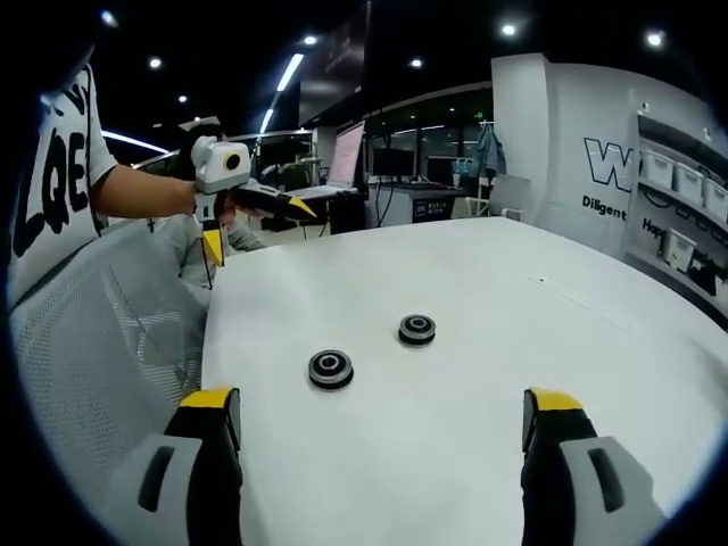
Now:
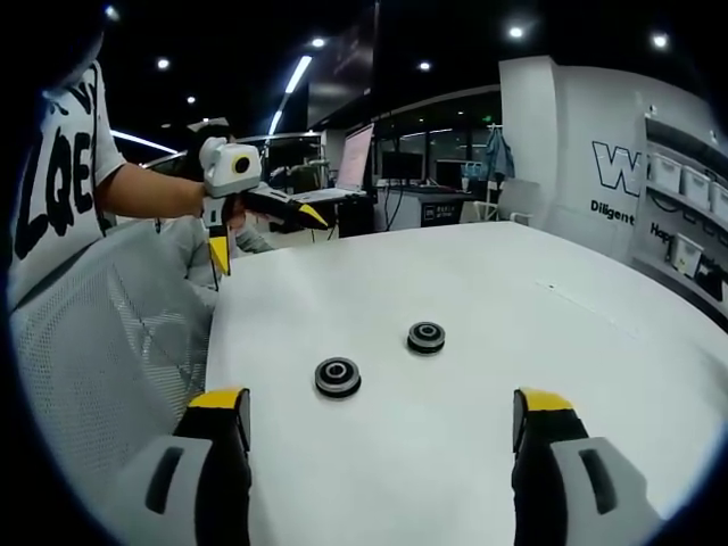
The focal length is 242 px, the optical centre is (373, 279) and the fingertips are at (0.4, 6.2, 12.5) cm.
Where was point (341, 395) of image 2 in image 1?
[334, 386]
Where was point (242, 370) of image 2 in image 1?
[234, 367]
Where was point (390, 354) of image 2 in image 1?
[382, 346]
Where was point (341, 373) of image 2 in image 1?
[334, 365]
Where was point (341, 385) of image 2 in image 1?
[334, 376]
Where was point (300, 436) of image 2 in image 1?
[294, 428]
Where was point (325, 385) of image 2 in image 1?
[319, 376]
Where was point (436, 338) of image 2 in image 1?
[426, 330]
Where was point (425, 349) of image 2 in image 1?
[416, 341]
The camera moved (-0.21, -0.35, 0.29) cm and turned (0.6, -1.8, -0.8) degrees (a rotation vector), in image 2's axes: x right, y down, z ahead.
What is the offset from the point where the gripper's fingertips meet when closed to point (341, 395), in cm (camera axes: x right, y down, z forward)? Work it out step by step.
In image 1: (334, 386)
Lens distortion: small
Without the rotation = (334, 386) rotated by (-0.6, 1.8, 0.8) degrees = (340, 388)
Shift in y = 388 - 395 = -7 px, too small to triangulate
Depth by eye ≈ 19.7 cm
Right of the camera ≈ -2.9 cm
Down from the camera ≈ 10.3 cm
Offset = (right, down, depth) - fingertips = (-2.9, 10.3, 19.7) - (0.4, 6.2, 12.5) = (-3.3, 4.1, 7.2) cm
Between the fingers? no
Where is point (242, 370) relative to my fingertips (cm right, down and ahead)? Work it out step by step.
In image 1: (234, 367)
Lens distortion: too large to triangulate
Depth by eye ≈ 22.3 cm
Right of the camera ≈ -14.3 cm
Down from the camera ≈ 9.9 cm
Offset = (right, down, depth) - fingertips = (-14.3, 9.9, 22.3) - (0.4, 6.2, 12.5) = (-14.7, 3.7, 9.8) cm
Between the fingers? no
